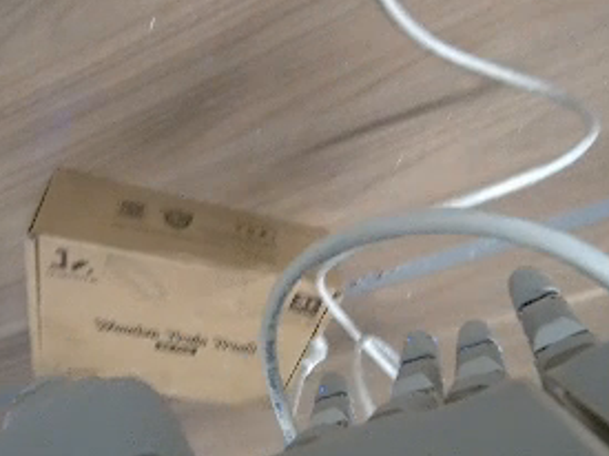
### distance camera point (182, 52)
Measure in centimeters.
roughly 29.7 centimeters

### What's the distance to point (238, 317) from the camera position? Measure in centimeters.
roughly 35.0 centimeters

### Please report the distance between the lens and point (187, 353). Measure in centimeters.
roughly 36.9 centimeters

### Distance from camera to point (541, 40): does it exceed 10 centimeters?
yes

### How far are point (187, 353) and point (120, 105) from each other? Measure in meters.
roughly 0.171 meters

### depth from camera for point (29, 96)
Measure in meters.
roughly 0.302 meters

